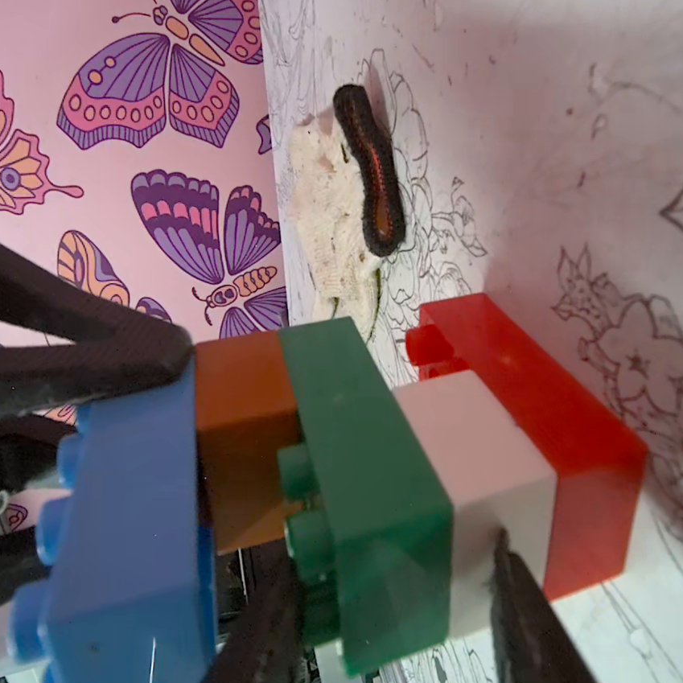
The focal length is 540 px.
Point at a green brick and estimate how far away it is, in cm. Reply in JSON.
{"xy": [369, 538], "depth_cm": 8.2}
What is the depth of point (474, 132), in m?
0.143
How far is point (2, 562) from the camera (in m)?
0.117
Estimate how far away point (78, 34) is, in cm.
52.6
